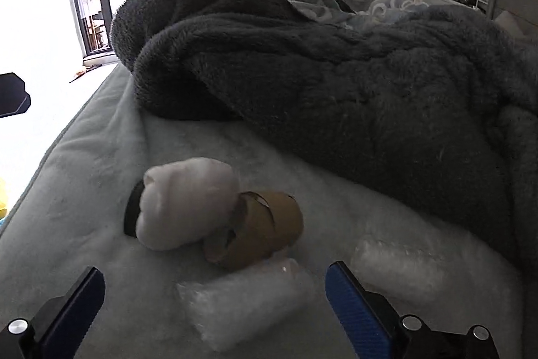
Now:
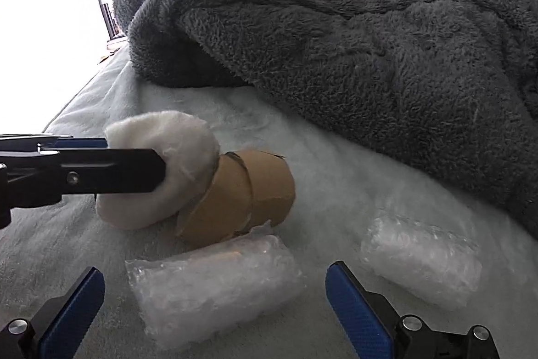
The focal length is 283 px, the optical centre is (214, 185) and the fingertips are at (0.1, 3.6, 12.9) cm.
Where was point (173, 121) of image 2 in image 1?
[209, 169]
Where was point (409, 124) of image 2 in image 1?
[386, 163]
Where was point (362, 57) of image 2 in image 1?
[349, 106]
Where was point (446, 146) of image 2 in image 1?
[416, 180]
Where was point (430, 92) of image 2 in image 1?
[404, 137]
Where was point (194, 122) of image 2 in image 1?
[224, 168]
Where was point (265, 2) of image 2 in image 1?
[267, 50]
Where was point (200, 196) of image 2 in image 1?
[228, 229]
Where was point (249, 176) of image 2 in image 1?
[273, 217]
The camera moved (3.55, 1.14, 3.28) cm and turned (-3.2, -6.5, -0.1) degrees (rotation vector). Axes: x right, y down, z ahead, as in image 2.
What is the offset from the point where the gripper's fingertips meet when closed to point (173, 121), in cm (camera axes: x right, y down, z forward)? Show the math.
Match in image 1: (209, 169)
Lens distortion: small
Corrected for the turn = (209, 169) rotated by (3.2, 6.5, 0.1) degrees = (241, 153)
Shift in x = 241 - 173 = 68 px
Pixels from centre = 241 - 214 = 27 px
Depth = (focal length * move right - pixels from centre * move ahead) / shift = (283 * 3.55 - 27 * 3.28) / 68 = (1004.65 - 88.56) / 68 = 916.09 / 68 = 13.5 cm
Right of the camera = (x - centre x) * depth / focal length = (173 - 214) * 13.5 / 283 = -2.0 cm
Down from the camera = (y - centre y) * depth / focal length = (121 - 185) * 13.5 / 283 = -3.1 cm
Offset = (right, down, depth) - fingertips = (-2.0, -3.1, 13.5) - (0.1, 3.6, 12.9) = (-2.1, -6.7, 0.6) cm
Would the fingertips close on that exact spot? no
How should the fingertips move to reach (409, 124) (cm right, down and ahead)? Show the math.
Match in image 1: (386, 163)
Lens distortion: too large to triangulate
Depth by eye: about 15.6 cm
Right of the camera: about 13.3 cm
Down from the camera: about -4.1 cm
Offset = (right, down, depth) - fingertips = (13.3, -4.1, 15.6) - (0.1, 3.6, 12.9) = (13.2, -7.7, 2.7) cm
Would the fingertips close on that exact spot? no
